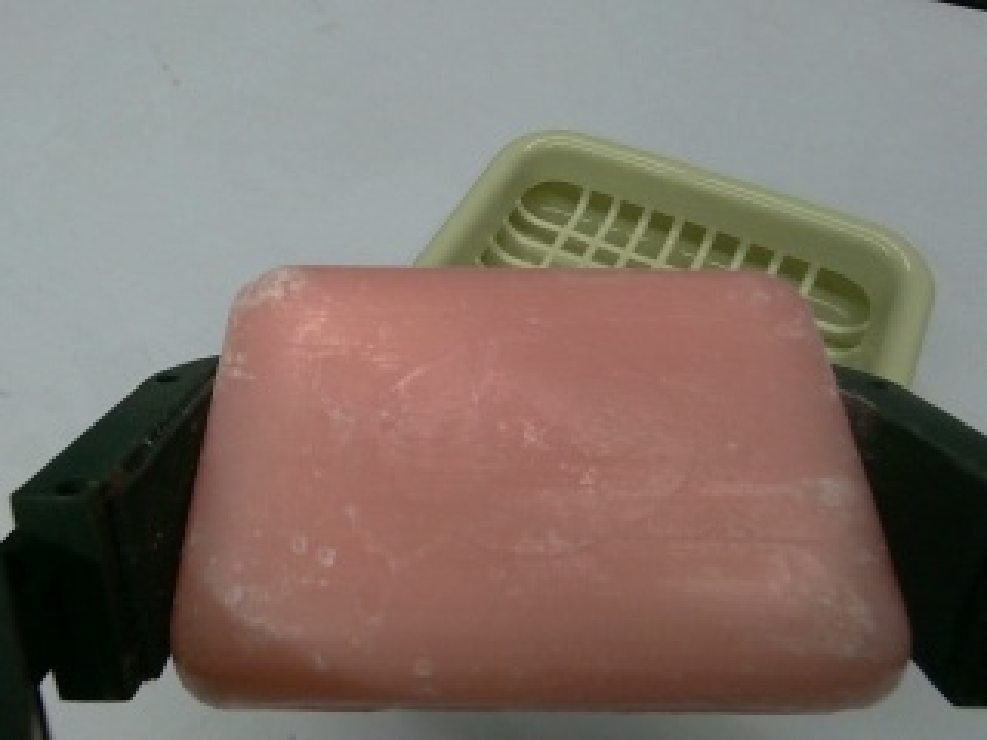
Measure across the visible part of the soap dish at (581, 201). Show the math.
True span ≈ 12.2 cm
Opposite edges: (469, 191), (930, 306)
Apparent span = √((930 - 469)² + (306 - 191)²) = 475 px
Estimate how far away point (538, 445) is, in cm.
7.2
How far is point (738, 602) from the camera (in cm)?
6.4
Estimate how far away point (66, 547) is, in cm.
6.3
